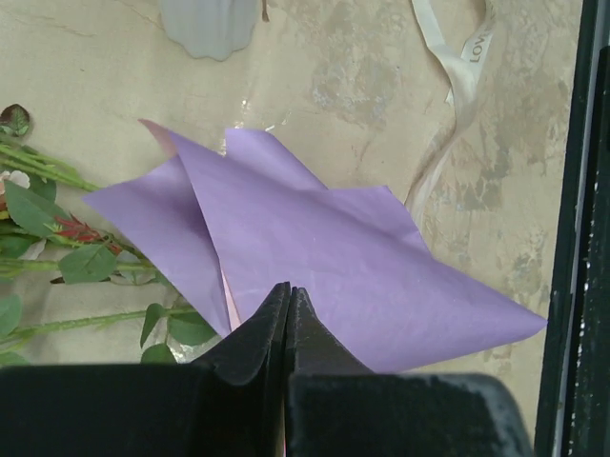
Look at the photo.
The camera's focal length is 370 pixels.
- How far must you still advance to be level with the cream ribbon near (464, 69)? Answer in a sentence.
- The along-axis distance from the fingertips to the cream ribbon near (464, 69) works out to 288 mm.
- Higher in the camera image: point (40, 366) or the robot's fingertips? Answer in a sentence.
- The robot's fingertips are higher in the camera image.
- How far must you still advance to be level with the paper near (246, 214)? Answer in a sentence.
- The along-axis distance from the fingertips to the paper near (246, 214) works out to 91 mm.
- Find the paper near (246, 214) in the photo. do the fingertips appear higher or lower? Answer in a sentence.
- In the photo, the fingertips appear lower than the paper near (246, 214).
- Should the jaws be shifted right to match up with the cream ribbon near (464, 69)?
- yes
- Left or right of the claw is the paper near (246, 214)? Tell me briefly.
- The paper near (246, 214) is positioned to the gripper's left.
